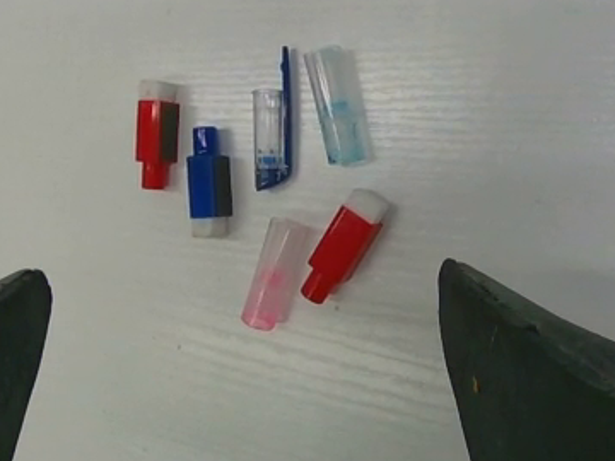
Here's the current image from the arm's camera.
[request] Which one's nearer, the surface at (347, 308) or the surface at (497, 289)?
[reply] the surface at (497, 289)
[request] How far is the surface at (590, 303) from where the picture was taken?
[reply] 19.9 cm
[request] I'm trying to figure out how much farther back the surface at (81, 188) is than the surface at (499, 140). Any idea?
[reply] 6.8 cm
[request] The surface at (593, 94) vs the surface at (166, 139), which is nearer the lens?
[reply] the surface at (593, 94)
